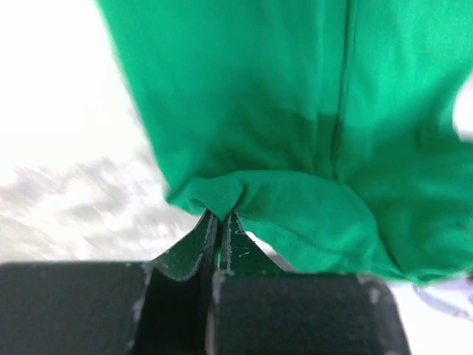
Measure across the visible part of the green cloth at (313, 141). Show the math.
Actual span ~ 20.7 cm
Edges: (151, 141), (460, 141)
Span in the image = 460 - 151 = 309 px
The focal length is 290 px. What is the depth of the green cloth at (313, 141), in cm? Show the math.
Depth = focal length * actual span / span in the image = 290 * 20.7 / 309 = 19.4 cm
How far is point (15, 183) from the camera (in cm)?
17.1
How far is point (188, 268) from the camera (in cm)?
7.4
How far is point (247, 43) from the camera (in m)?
0.151
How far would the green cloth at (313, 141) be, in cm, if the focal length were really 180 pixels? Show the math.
Depth = focal length * actual span / span in the image = 180 * 20.7 / 309 = 12.1 cm
